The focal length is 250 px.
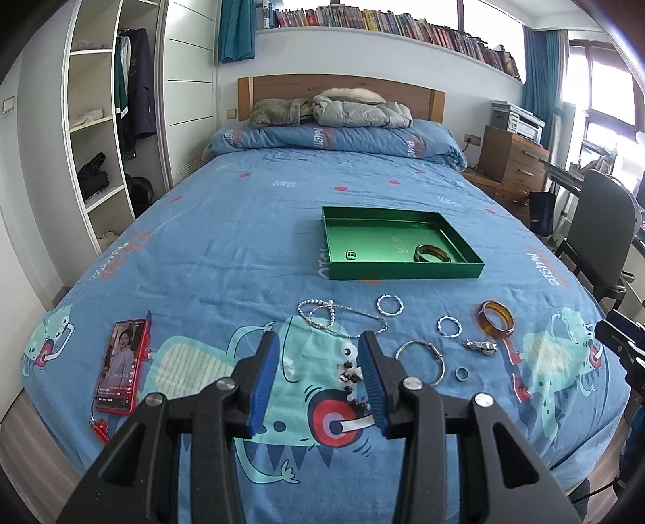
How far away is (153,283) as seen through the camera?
38.6 cm

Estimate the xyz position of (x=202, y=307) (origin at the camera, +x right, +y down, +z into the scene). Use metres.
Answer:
(-0.179, 0.055, 0.345)

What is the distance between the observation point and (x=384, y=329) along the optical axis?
325 mm

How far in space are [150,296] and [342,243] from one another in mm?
377

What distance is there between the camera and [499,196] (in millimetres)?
1454

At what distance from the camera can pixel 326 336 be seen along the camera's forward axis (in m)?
0.314

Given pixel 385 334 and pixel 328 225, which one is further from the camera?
pixel 328 225

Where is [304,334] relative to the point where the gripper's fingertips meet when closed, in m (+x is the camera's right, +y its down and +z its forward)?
(-0.019, 0.047, 0.186)

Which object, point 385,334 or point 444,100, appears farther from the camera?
point 444,100

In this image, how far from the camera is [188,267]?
1.370ft

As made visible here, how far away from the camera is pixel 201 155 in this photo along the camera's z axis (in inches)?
59.31

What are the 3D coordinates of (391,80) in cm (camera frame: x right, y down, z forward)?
(53.3, -141.5, 136.6)

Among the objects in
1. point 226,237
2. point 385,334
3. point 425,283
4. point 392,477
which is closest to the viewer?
point 392,477

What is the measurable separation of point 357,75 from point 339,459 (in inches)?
79.68

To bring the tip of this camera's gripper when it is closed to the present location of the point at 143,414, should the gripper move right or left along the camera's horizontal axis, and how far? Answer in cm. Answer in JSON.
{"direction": "left", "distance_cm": 5.7}

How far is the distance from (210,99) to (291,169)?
50.51 inches

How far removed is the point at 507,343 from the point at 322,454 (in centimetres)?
31.2

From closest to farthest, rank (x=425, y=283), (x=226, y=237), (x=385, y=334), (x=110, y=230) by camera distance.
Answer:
1. (x=385, y=334)
2. (x=425, y=283)
3. (x=226, y=237)
4. (x=110, y=230)

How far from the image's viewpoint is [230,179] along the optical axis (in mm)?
814

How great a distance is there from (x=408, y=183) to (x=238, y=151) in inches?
37.96

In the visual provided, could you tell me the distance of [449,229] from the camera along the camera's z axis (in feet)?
1.688

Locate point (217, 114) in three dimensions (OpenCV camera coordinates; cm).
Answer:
(-82.4, -127.8, 159.1)

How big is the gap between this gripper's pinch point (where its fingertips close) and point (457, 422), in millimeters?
84

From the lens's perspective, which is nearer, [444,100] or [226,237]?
[226,237]

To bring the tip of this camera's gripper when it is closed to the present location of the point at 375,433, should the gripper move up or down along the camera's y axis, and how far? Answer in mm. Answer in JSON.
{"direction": "down", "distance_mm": 139}

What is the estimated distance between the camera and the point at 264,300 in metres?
0.360

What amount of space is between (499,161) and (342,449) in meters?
2.089
